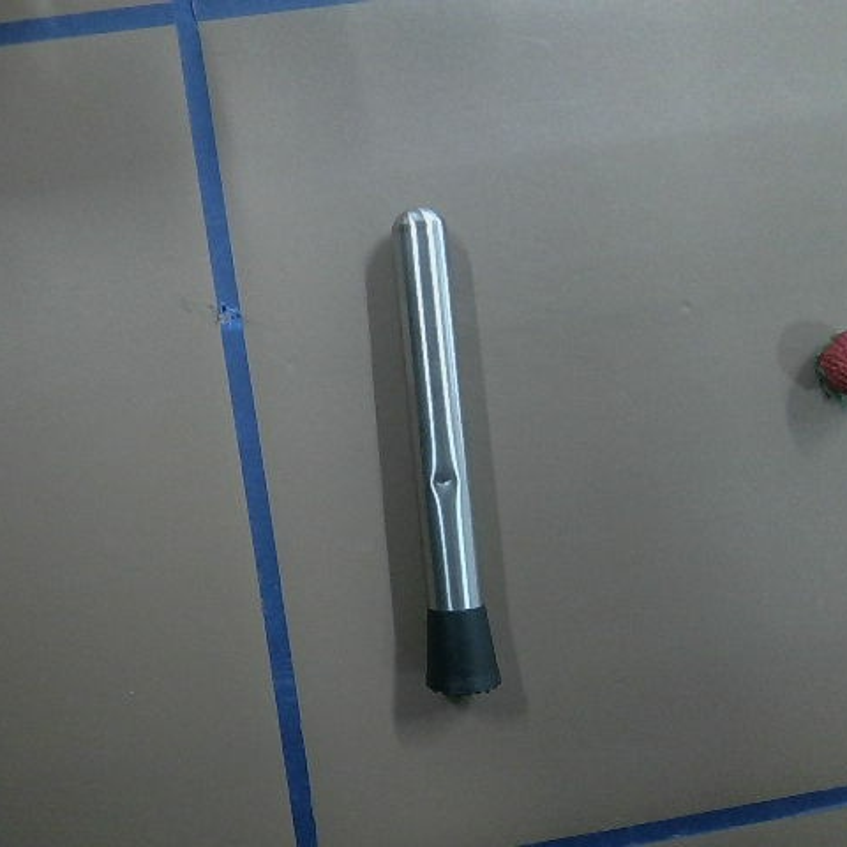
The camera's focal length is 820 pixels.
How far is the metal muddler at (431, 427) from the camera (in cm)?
34.8
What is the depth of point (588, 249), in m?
0.37
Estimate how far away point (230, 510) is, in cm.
36.4
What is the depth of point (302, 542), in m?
0.37
